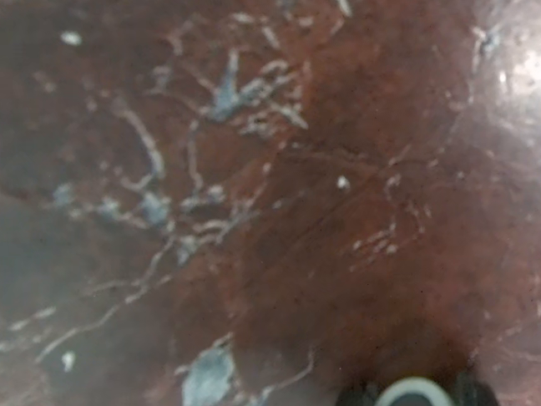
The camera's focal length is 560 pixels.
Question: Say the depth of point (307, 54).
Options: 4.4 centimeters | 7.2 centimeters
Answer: 7.2 centimeters

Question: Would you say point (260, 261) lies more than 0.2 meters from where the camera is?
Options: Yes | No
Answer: No

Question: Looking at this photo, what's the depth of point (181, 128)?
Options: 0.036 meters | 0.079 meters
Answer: 0.079 meters

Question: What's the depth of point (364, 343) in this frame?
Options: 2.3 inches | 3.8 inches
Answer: 3.8 inches

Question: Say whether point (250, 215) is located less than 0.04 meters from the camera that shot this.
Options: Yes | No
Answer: No

